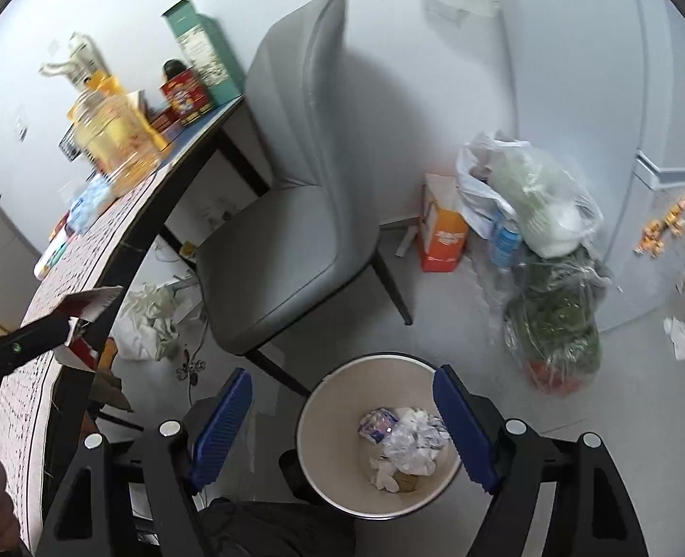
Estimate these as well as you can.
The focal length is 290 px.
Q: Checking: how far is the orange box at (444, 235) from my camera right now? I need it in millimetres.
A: 828 mm
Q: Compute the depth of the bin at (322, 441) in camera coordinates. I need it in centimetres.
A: 42.2 cm
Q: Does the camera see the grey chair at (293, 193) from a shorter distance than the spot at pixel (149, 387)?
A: yep
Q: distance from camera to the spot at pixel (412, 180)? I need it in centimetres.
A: 92.1 cm
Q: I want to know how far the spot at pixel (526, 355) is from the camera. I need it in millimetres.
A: 601 mm
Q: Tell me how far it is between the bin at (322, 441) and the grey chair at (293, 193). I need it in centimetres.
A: 60.2 cm
